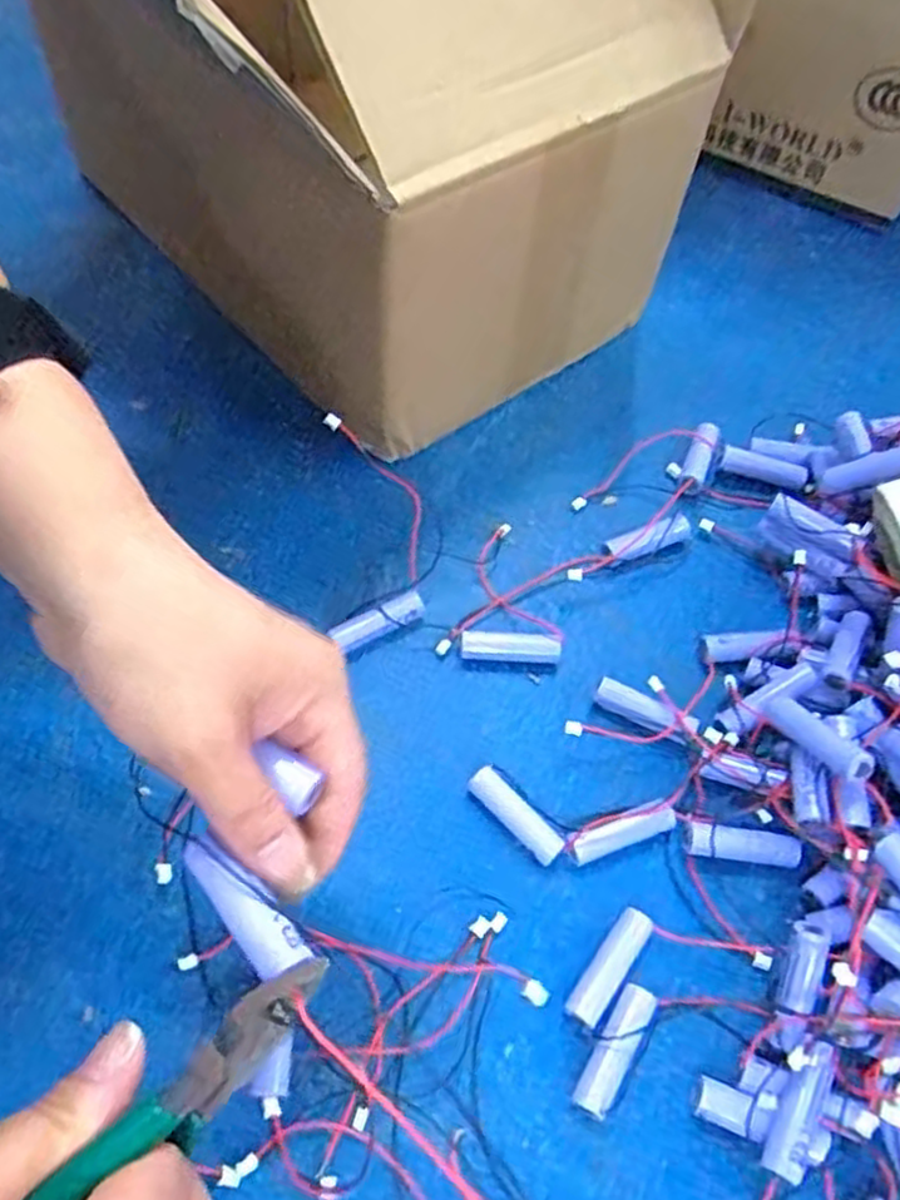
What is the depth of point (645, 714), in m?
0.398
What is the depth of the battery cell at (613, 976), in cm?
34.8
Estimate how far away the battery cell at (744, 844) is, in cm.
37.6
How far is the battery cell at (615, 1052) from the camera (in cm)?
33.1
